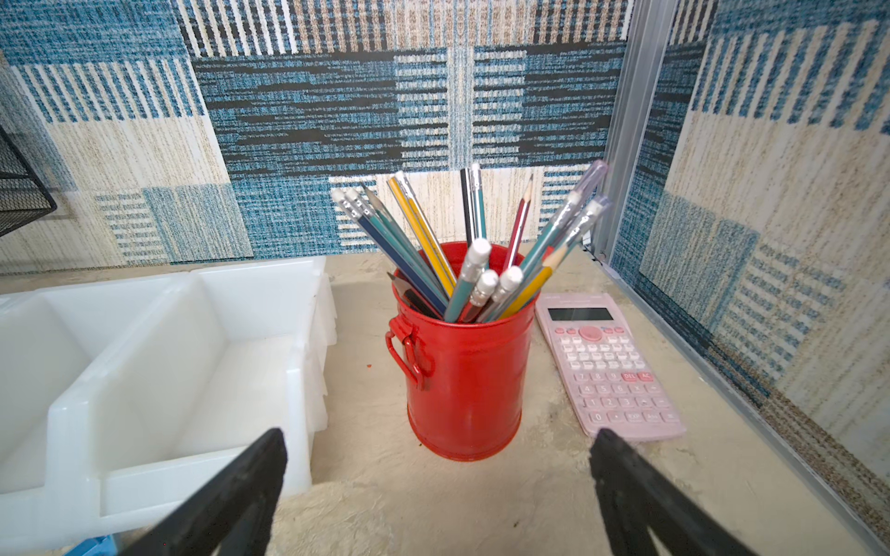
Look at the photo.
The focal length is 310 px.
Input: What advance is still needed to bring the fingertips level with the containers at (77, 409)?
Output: 60 millimeters
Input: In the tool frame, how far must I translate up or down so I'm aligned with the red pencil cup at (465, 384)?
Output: down by 48 millimeters
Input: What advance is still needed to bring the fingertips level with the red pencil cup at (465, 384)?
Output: 74 millimeters
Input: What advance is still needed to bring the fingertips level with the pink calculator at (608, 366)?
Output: 143 millimeters
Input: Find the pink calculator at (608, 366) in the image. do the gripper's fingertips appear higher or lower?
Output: lower
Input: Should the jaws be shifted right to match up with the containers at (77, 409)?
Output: nope
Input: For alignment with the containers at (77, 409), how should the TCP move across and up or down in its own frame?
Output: left by 194 millimeters, down by 49 millimeters
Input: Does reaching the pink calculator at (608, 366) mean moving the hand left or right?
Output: right
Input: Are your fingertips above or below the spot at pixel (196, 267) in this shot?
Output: below
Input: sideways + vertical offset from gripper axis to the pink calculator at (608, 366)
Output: right by 147 millimeters, down by 98 millimeters
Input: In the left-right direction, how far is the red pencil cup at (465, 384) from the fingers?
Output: right by 16 millimeters
